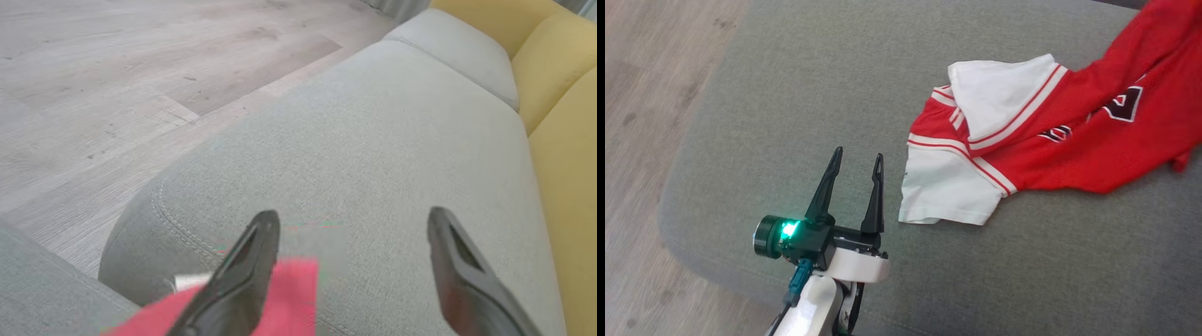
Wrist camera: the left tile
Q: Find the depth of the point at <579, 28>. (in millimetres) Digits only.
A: 1334
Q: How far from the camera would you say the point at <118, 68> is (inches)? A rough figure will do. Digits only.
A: 46
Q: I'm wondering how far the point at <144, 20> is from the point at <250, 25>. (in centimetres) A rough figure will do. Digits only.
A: 48
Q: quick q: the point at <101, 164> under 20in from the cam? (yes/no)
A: No.
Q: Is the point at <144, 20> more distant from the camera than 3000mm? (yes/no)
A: No.
